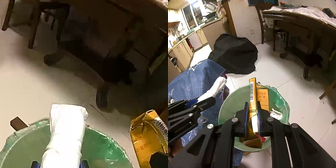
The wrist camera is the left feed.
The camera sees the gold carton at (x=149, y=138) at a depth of 155 mm.
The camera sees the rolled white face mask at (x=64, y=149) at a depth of 110 mm.
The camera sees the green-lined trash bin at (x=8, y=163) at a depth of 223 mm.
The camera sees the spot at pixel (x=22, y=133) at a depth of 257 mm.
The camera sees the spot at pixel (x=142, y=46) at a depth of 1626 mm.
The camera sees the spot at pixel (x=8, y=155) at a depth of 222 mm.
